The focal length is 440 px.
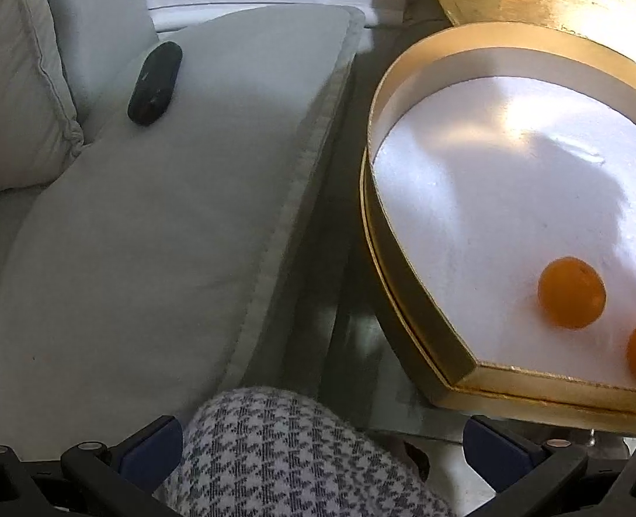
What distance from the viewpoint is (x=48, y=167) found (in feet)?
1.273

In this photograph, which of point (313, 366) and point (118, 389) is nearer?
point (118, 389)

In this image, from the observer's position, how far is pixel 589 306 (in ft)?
0.724

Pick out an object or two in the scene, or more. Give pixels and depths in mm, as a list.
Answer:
- grey sofa cushion (136, 256): 288 mm
- black remote (155, 83): 343 mm
- box (381, 232): 218 mm

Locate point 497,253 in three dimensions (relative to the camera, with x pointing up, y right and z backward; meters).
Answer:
(0.006, 0.120, -0.276)

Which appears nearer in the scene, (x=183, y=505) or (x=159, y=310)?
(x=183, y=505)

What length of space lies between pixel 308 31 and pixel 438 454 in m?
0.600

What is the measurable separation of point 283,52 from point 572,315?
32.4 centimetres

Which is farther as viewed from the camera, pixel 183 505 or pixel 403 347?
pixel 403 347

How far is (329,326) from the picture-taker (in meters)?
0.317

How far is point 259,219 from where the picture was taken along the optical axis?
30.2 cm

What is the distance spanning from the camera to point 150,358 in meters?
0.258

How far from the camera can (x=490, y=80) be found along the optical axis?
359 mm

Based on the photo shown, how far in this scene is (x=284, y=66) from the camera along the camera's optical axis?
1.190 feet

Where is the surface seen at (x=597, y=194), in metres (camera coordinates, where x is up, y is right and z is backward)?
(0.059, 0.225, -0.299)

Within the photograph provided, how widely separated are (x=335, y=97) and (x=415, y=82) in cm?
7.2

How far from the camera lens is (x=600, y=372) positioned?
0.759 ft

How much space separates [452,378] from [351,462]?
0.250 ft
